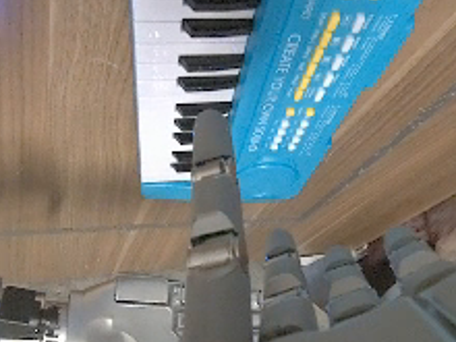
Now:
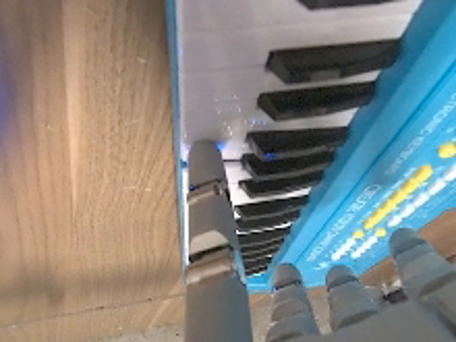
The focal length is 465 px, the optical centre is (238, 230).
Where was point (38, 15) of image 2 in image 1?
out of view
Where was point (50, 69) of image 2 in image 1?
out of view
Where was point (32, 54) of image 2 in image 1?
out of view
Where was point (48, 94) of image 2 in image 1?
out of view
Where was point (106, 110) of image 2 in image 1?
out of view
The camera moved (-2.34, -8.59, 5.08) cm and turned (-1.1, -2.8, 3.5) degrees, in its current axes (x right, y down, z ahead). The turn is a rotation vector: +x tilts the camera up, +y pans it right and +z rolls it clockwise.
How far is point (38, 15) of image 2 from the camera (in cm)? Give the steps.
In image 1: out of view, so can't triangulate
Estimated depth ≈ 14.4 cm
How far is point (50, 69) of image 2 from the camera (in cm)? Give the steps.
In image 1: out of view, so can't triangulate
Estimated depth ≈ 16.6 cm
